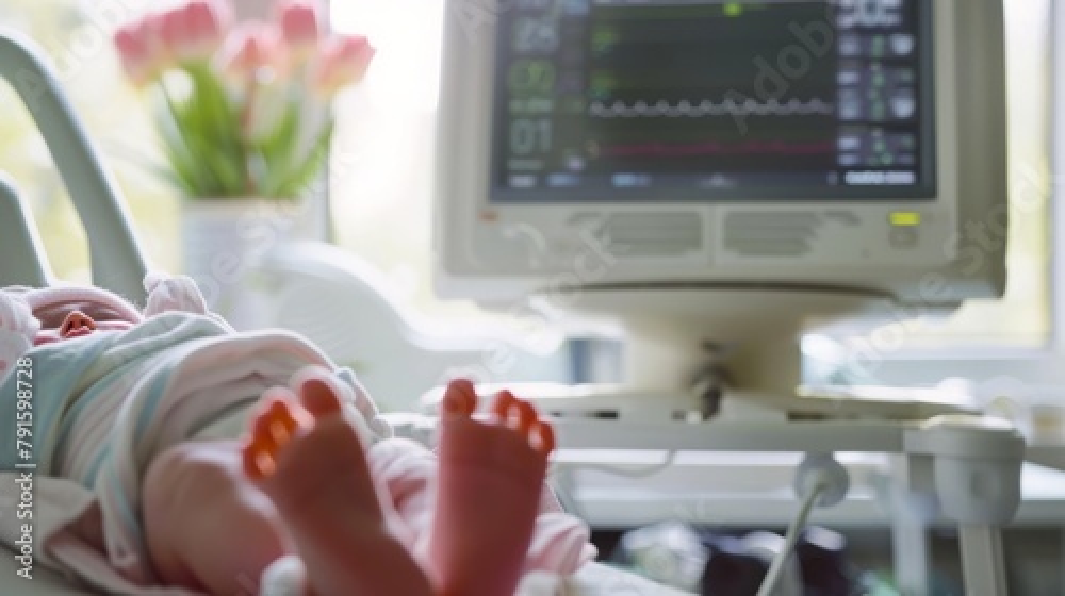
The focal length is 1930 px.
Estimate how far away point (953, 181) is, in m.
1.298
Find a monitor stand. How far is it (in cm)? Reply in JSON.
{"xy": [733, 354], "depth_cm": 135.5}
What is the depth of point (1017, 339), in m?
2.068
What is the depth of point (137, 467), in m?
0.928
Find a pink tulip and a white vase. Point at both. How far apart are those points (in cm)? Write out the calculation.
Pink tulip: at (252, 52), depth ≈ 172.7 cm
White vase: at (237, 241), depth ≈ 168.4 cm
Offset in the image plane ≈ 17.1 cm
Depth offset = 172.7 − 168.4 = 4.3 cm
Straight-line distance = √(offset in the image plane² + depth offset²) = √(17.1² + 4.3²) = 17.6 cm
